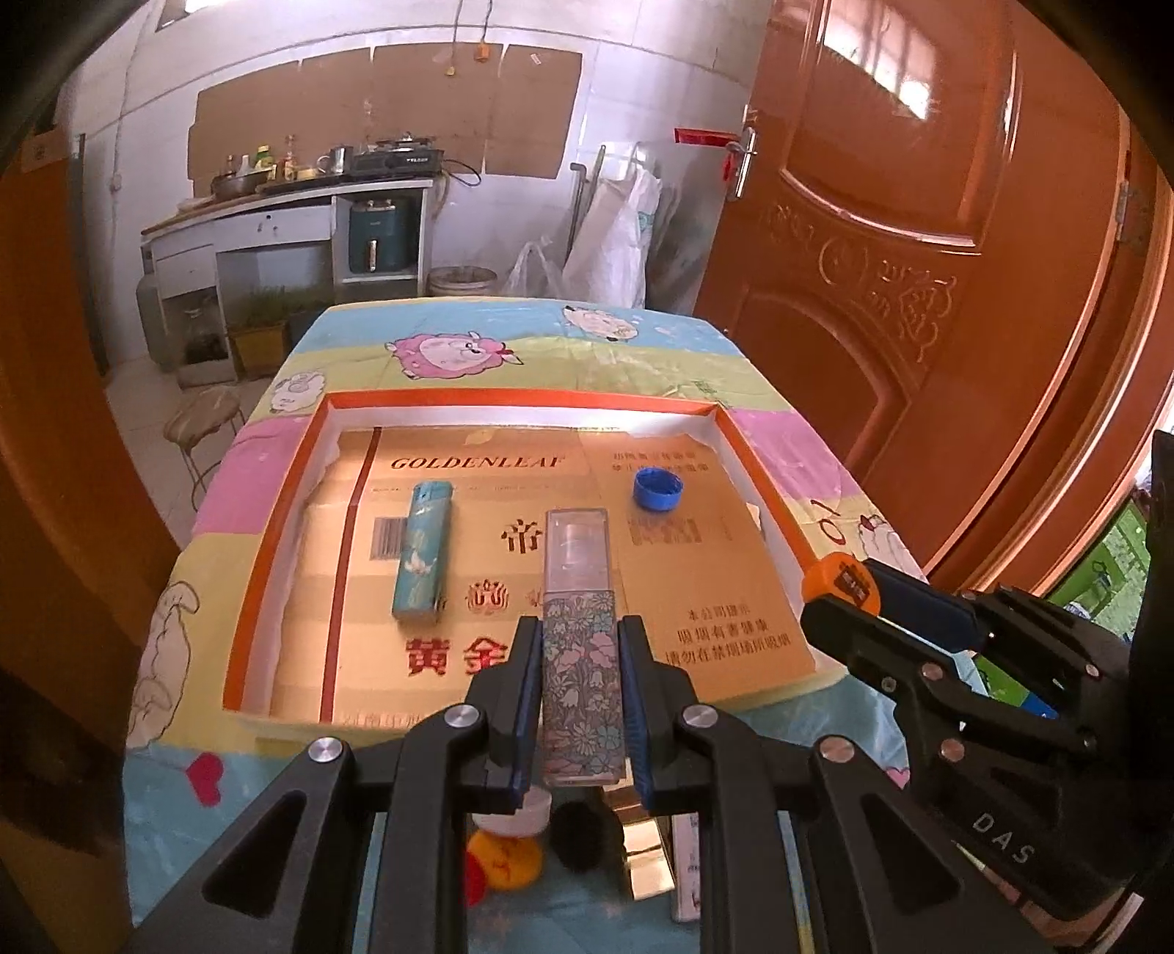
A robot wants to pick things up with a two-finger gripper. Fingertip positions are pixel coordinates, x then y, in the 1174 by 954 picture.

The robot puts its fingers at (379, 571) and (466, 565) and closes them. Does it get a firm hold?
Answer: Yes

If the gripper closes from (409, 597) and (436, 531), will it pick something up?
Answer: No

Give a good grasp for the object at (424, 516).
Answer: [[384, 550], [467, 554]]

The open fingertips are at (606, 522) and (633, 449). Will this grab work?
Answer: No

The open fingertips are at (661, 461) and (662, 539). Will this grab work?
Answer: Yes

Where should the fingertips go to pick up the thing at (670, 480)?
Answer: [[616, 480], [692, 510]]

